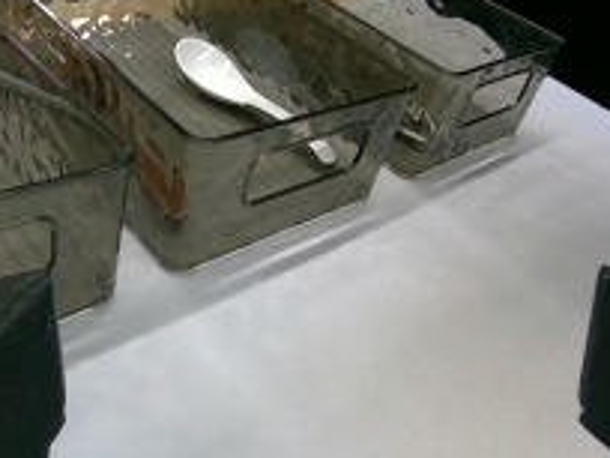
depth from camera for point (x=512, y=438) -> 286 millimeters
Farther one, point (x=330, y=220) or point (x=106, y=291)? -> point (x=330, y=220)
Is distance camera to point (x=213, y=273) smaller than 700 millimeters? -> yes
